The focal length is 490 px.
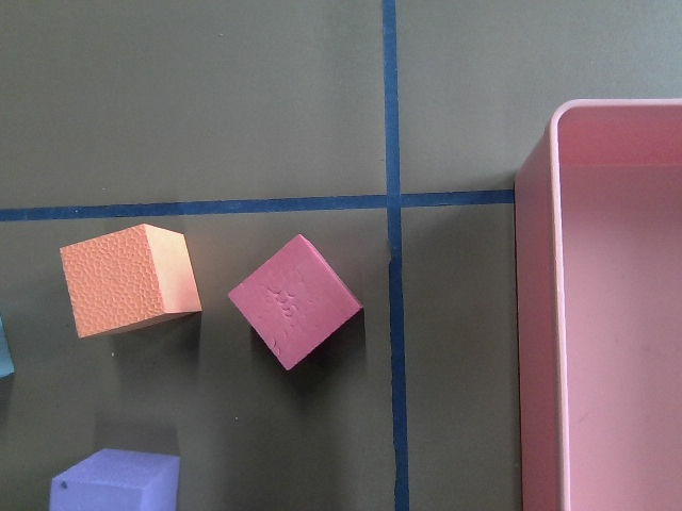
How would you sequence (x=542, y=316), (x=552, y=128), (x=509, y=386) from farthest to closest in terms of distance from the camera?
(x=509, y=386) > (x=542, y=316) > (x=552, y=128)

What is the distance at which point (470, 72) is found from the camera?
1.207 feet

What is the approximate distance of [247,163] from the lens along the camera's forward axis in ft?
1.233

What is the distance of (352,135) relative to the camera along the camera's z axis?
37.1 centimetres

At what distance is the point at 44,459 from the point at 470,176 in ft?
1.262

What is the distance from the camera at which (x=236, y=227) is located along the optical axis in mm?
373

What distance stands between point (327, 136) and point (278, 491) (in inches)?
10.39

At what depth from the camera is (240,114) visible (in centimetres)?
37.9

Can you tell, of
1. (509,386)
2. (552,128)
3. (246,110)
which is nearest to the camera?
(552,128)

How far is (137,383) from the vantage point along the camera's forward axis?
1.215 ft

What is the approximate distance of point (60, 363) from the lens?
0.376 meters

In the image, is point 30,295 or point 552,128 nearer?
point 552,128

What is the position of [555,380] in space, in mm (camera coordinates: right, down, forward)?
(111, 66, 256)

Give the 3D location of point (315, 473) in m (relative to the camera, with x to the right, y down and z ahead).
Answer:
(-0.019, 0.159, 0.356)

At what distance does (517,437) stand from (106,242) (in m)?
0.309

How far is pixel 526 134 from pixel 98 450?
396 millimetres

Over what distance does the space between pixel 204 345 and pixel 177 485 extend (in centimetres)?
10.4

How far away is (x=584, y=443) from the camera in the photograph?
341 millimetres

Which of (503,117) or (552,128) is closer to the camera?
(552,128)

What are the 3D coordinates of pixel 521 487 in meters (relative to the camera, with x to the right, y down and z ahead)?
(0.126, 0.164, 0.345)

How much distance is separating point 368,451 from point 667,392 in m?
0.212

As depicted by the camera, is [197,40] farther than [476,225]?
Yes

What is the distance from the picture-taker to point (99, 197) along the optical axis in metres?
0.383
